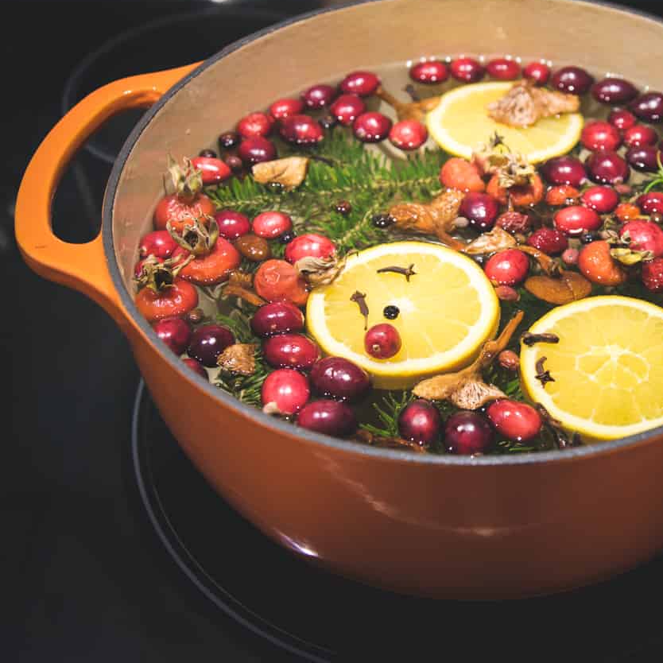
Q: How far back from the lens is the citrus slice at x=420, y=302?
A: 54.9 centimeters
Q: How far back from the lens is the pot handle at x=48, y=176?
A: 52.0 centimeters
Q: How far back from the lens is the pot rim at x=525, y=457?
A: 43.3 centimeters
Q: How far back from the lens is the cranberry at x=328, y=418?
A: 50.1 centimeters
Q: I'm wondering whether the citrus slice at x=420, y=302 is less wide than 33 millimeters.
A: No
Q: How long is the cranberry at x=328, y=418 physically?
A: 2.0 centimeters
